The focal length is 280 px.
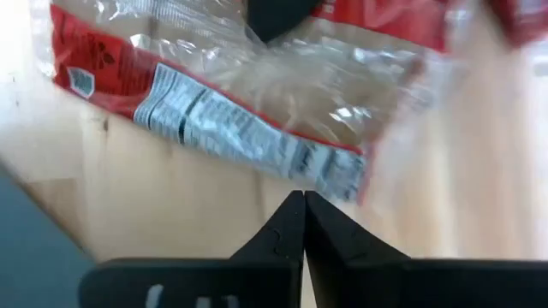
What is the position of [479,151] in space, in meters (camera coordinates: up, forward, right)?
(0.002, 0.134, 0.098)

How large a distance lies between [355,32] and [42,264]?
19.1 cm

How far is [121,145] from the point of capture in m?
0.14

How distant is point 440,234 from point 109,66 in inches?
7.24

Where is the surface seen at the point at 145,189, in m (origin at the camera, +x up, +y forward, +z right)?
(-0.018, 0.140, -0.067)

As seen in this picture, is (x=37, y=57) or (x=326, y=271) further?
(x=37, y=57)

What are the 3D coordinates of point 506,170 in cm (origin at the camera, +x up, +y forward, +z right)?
(-0.8, 13.3, 11.0)

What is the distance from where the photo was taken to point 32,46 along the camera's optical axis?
147 mm

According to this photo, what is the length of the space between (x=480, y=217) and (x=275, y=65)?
4.86 inches

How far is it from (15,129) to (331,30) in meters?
0.17

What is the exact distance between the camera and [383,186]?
13.4 centimetres

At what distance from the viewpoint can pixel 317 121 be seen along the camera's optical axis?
0.428ft

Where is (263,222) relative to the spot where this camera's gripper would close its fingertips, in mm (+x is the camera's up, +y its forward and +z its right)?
(-14, 25, -17)

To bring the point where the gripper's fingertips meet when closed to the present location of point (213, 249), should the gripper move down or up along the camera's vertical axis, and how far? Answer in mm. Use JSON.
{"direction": "down", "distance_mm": 28}

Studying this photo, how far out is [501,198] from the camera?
132 millimetres

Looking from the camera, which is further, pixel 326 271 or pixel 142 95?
pixel 142 95

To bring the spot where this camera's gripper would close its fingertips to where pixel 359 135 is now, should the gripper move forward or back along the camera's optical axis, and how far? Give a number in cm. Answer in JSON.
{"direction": "forward", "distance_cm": 2.2}

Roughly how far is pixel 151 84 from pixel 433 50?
137 millimetres

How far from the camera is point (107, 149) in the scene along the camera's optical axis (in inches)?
5.58

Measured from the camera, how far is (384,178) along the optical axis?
5.30 inches

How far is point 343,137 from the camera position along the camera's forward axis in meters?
0.13

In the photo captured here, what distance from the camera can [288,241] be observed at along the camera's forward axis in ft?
0.21

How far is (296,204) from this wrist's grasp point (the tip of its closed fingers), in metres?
0.02

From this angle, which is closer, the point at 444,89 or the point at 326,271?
the point at 326,271

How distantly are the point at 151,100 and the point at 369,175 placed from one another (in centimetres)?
11.1
